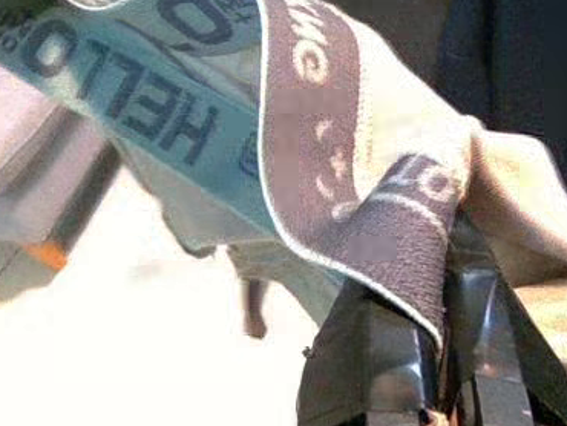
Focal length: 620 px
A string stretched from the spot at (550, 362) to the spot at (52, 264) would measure 1071 mm.
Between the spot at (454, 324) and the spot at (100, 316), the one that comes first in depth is the spot at (454, 324).
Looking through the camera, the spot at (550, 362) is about 70 mm away.
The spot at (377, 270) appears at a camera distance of 74 mm.
